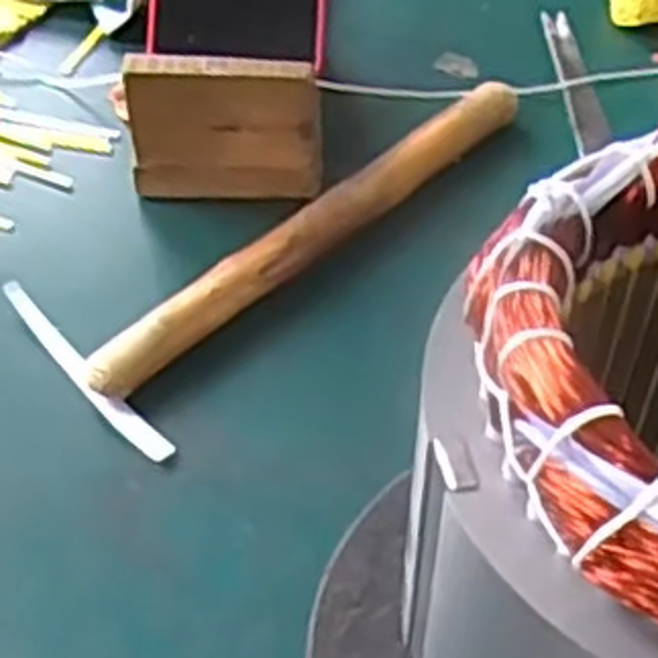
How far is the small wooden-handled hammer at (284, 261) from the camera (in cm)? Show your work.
Edges: (15, 312), (519, 100)
Actual size across the line of sight ~ 23.5 cm
Size in the image = sqrt((519 - 15)**2 + (312 - 100)**2) = 547 px
Focal length ~ 1190 px
Depth = focal length * actual size / size in the image = 1190 * 23.5 / 547 = 51.1 cm
